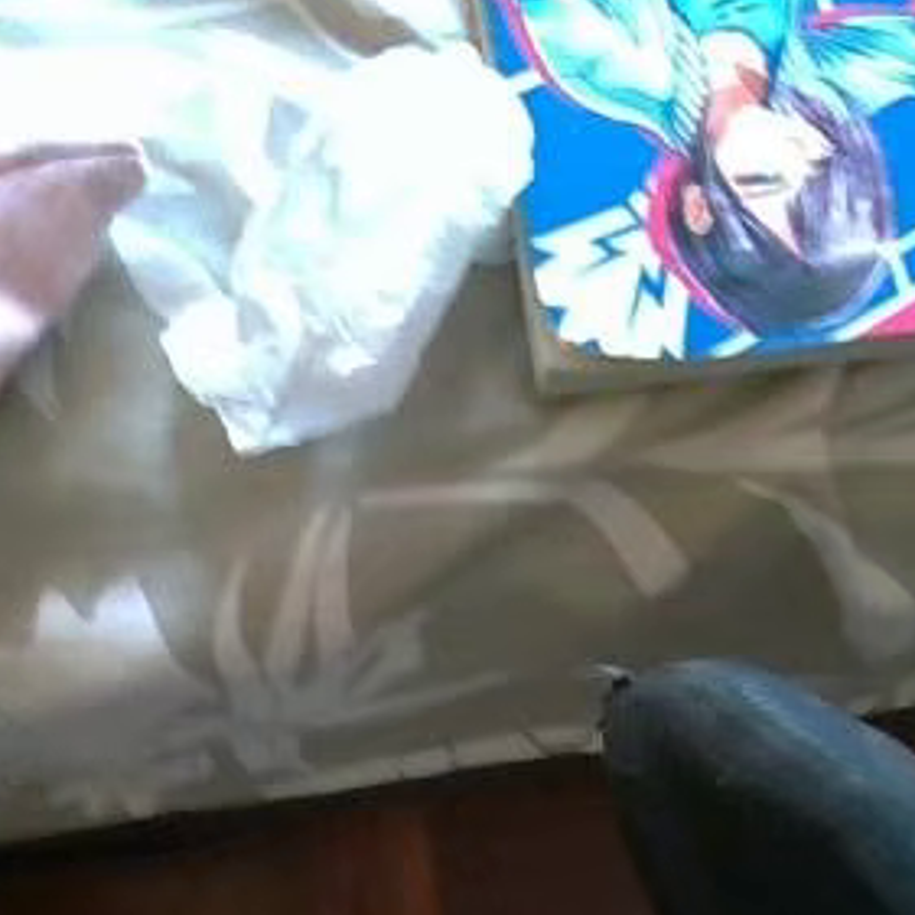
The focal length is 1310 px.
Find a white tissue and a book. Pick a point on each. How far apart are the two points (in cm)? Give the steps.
White tissue: pixel (405, 164), depth ≈ 26.6 cm
Book: pixel (861, 115), depth ≈ 25.9 cm
Gap across the image ≈ 9.1 cm
Depth gap = 26.6 - 25.9 = 0.7 cm
Straight-line distance = sqrt(gap across the image^2 + depth gap^2) = sqrt(9.1^2 + 0.7^2) = 9.1 cm
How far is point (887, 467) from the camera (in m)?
0.294
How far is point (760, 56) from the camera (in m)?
0.261
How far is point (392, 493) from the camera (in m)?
0.290
